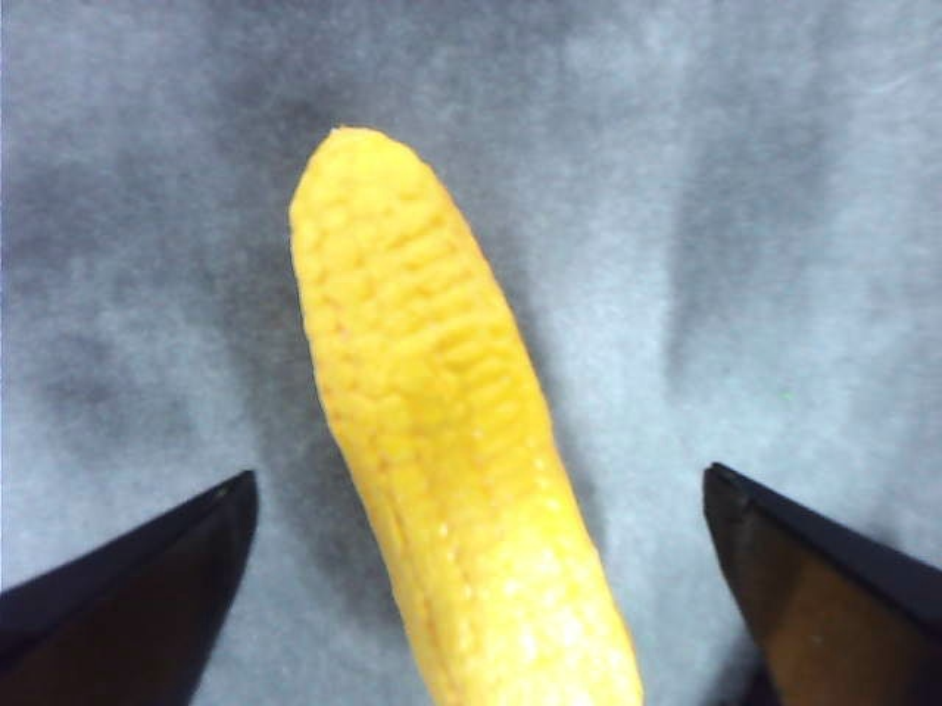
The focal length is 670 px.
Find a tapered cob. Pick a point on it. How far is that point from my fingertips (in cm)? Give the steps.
Where the fingertips would meet: at (481, 488), depth ≈ 13.3 cm
Tapered cob: at (443, 443), depth ≈ 12.0 cm
Forward = object depth - fingertip depth = 12.0 - 13.3 = -1.3 cm
Right of the fingertips ≈ -0.7 cm
Down from the fingertips ≈ -1.1 cm
Distance = sqrt(forward^2 + right^2 + down^2) = sqrt((-1.3)^2 + (-0.7)^2 + (-1.1)^2) = 1.8 cm
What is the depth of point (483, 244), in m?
0.15
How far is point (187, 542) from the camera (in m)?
0.09
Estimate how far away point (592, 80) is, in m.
0.15
